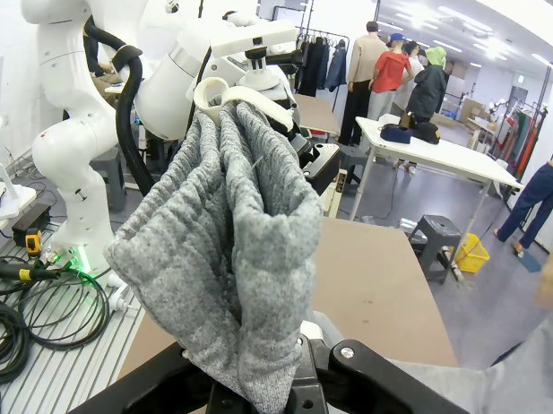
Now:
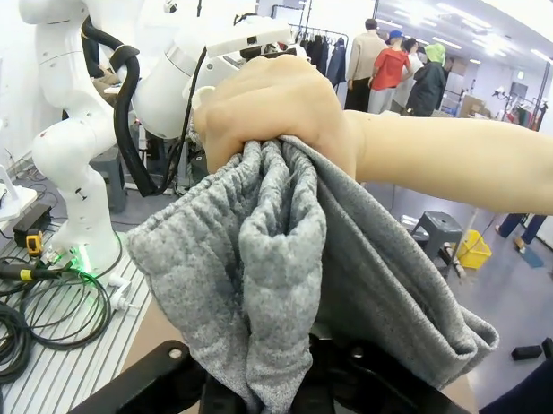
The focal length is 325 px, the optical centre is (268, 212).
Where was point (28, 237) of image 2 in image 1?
[27, 237]
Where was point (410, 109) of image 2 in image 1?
[410, 112]
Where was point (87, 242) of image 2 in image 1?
[86, 242]
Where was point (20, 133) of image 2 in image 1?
[20, 131]
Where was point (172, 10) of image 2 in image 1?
[174, 10]
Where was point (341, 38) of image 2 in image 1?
[342, 41]
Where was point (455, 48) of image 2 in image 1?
[456, 52]
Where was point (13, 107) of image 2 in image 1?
[14, 105]
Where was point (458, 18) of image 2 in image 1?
[459, 21]
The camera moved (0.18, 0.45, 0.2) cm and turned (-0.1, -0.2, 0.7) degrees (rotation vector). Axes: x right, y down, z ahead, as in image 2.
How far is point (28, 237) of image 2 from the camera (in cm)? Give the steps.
In image 1: (27, 237)
Lens distortion: too large to triangulate
Depth ≈ 72.0 cm
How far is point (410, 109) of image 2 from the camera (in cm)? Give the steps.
In image 1: (410, 112)
Lens distortion: too large to triangulate
Depth ≈ 370.0 cm
